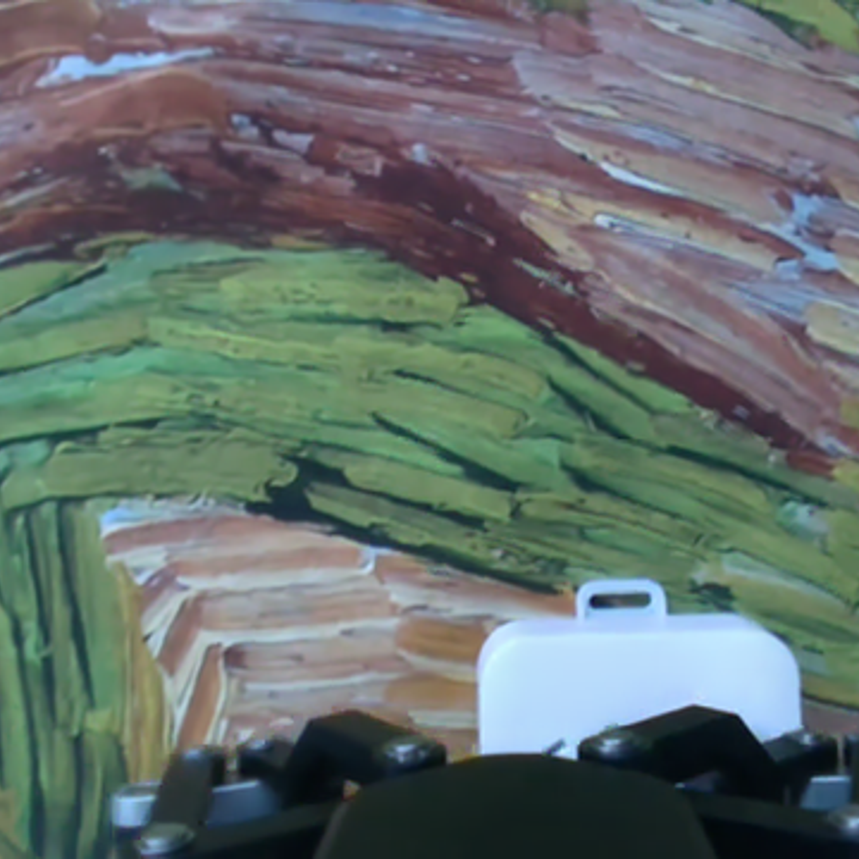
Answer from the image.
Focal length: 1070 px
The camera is 273mm above the table.
